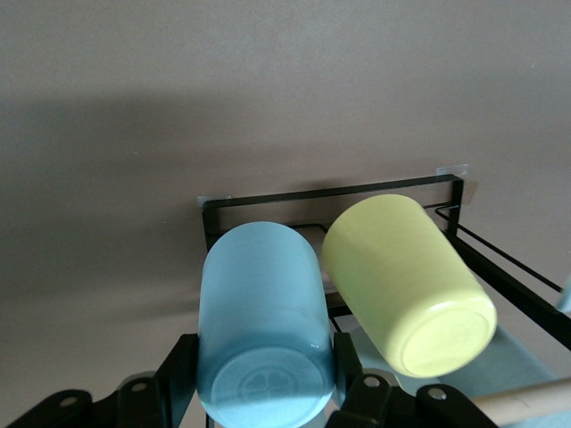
The camera's distance to the light blue cup at 264,325 comes out to 13.2 cm.
Comparing how far the spot at pixel 323,389 and the spot at pixel 303,65 are from the camera, the nearer is the spot at pixel 323,389.
From the lens, the spot at pixel 405,176 is about 31.1 cm away.
The distance from the spot at pixel 409,166 to the light blue cup at 264,325 is 22.8 cm.
Between the spot at pixel 307,184 and the spot at pixel 194,349, the one closer to the camera is the spot at pixel 194,349.
